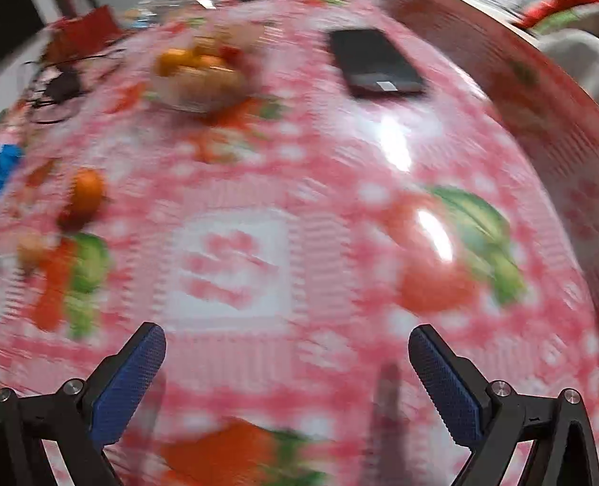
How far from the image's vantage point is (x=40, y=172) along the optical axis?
236 mm

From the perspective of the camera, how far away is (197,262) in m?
0.16

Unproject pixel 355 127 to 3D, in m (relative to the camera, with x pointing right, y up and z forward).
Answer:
(0.042, 0.085, 0.201)

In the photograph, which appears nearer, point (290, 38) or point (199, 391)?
point (199, 391)

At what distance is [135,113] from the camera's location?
0.25m

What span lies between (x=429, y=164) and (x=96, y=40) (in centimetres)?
280.5

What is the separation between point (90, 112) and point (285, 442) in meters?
0.41

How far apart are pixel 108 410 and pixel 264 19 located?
0.50m

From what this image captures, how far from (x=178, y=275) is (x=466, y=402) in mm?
149

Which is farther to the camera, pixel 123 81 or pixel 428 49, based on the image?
pixel 123 81

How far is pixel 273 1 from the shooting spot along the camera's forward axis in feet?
1.36

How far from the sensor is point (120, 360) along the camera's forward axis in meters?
0.08

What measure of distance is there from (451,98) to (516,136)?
0.224ft

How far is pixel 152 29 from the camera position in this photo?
434 mm

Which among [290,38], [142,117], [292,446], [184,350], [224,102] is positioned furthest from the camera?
[290,38]

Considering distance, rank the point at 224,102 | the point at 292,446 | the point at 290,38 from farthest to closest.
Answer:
the point at 290,38 → the point at 224,102 → the point at 292,446

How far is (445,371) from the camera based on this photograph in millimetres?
79

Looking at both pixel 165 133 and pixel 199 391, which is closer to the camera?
pixel 199 391

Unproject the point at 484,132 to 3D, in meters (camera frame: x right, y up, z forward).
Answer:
(0.150, 0.088, 0.190)

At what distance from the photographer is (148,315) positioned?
143 millimetres

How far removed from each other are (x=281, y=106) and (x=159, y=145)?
107mm

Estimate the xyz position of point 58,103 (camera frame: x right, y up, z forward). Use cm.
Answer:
(-41.5, 24.3, 33.4)

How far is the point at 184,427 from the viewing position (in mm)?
112
